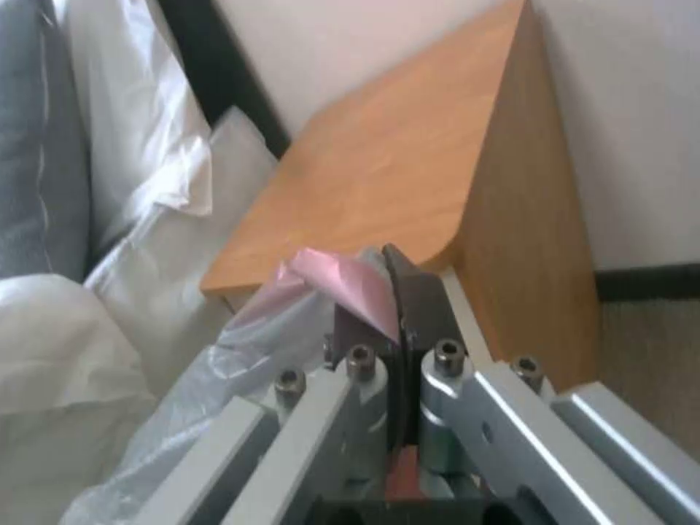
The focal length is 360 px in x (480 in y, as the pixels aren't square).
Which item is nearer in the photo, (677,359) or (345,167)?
(345,167)

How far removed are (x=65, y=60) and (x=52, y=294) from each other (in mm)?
338

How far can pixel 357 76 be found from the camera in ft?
1.954

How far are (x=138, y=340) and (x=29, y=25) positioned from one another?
1.325ft

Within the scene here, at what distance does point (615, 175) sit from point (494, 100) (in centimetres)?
32.9

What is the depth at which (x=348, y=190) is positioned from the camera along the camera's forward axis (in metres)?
0.383

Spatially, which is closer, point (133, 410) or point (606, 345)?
point (133, 410)

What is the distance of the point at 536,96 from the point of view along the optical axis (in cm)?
40.5

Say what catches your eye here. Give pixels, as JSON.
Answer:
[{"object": "pink-red hem", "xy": [350, 287]}]

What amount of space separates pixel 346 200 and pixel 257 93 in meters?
0.426

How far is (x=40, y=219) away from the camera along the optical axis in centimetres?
53.6

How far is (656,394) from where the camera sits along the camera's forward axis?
509mm

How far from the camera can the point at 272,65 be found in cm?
66.4

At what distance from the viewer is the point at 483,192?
0.277m

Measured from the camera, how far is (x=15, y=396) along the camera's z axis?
0.338 meters

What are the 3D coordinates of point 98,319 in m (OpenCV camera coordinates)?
(-0.301, 0.051, 0.418)

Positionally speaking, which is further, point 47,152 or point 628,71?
point 47,152

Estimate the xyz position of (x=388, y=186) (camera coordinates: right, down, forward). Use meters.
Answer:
(0.035, -0.053, 0.333)
